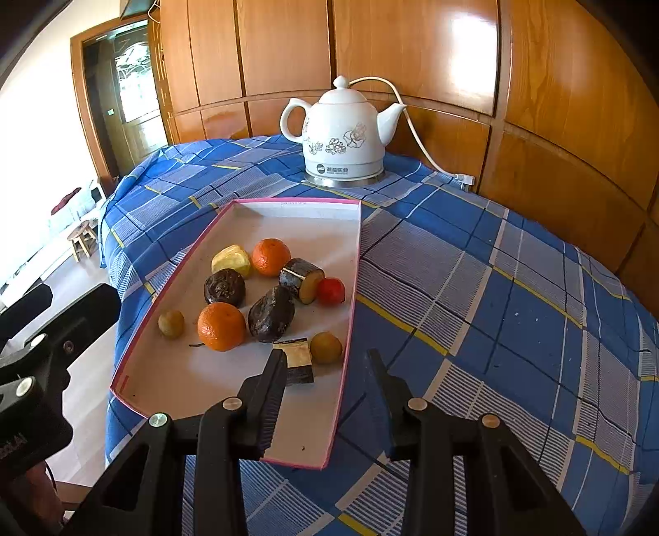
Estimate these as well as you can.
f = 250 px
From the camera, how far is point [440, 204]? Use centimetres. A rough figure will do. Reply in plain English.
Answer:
From the viewpoint of this photo, point [440, 204] is 37 cm away.
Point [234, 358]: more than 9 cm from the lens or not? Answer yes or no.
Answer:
Yes.
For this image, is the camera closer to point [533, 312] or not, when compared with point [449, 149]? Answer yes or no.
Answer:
Yes.
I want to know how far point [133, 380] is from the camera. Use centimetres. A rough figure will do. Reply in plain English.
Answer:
The depth of point [133, 380] is 17 cm.
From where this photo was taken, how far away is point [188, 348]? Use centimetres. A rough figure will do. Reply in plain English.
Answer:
The camera sees point [188, 348] at a depth of 21 cm.
